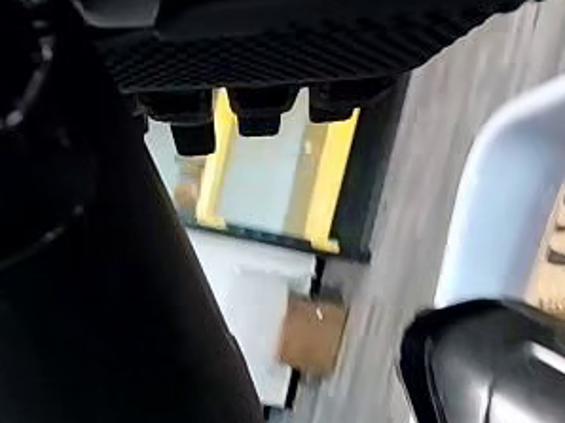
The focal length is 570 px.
lens-to-spot at [236, 0] distance (metres)	0.065
the spot at [478, 165] camera range (metres)	0.482
the spot at [236, 0] ↔ the spot at [181, 48] distance (metres)	0.014
measured distance the spot at [211, 16] to the spot at [366, 0] (metres)	0.017
spatial distance the spot at [139, 143] to the spot at [76, 414] (metres)	0.035
range to the spot at [211, 16] (metres)	0.067
estimated depth of the spot at [366, 0] (metres)	0.067
the spot at [76, 414] camera range (metres)	0.067
